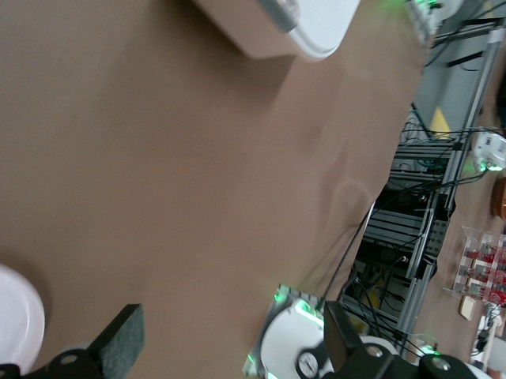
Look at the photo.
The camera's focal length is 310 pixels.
The small white plate at 21,309 is the target. How far do I shift sideways and vertically to align?
=> left 0.267 m; down 0.093 m
Tell me the distance from the viewpoint to the small white plate at 21,309.
=> 0.360 m
